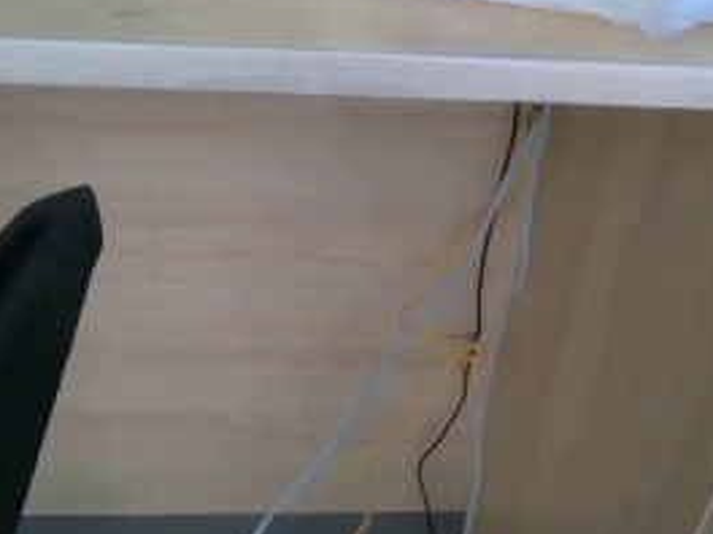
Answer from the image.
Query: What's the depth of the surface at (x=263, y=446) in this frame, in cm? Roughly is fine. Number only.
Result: 123
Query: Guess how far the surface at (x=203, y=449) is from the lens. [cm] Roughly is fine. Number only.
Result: 124
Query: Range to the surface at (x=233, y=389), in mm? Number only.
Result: 1160
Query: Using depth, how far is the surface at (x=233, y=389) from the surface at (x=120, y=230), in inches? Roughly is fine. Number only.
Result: 11
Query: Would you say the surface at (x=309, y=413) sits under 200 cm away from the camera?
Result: Yes
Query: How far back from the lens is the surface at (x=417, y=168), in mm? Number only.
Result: 948
